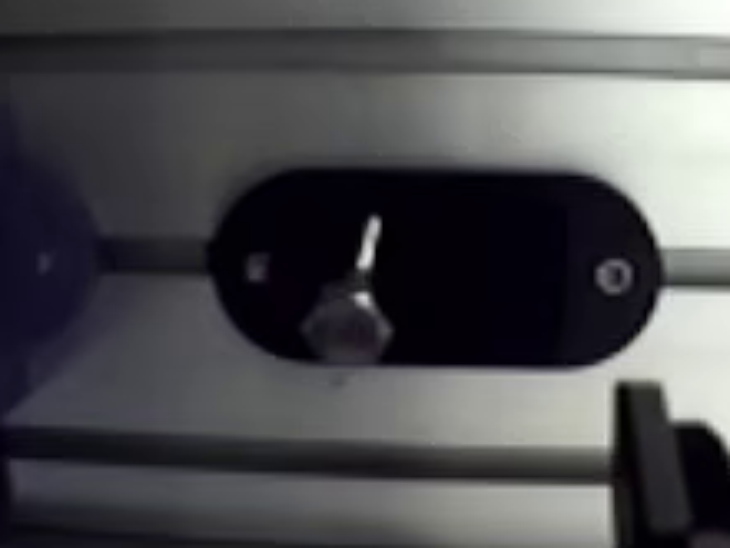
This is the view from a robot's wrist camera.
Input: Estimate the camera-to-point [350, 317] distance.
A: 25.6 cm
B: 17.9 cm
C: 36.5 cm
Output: A: 25.6 cm
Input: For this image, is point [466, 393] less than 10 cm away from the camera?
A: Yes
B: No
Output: B: No
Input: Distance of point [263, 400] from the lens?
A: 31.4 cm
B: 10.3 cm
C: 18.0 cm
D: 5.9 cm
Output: A: 31.4 cm
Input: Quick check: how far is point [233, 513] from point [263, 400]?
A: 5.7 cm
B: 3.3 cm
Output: B: 3.3 cm
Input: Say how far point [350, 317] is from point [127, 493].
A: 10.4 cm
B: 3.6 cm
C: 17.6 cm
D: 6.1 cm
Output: A: 10.4 cm
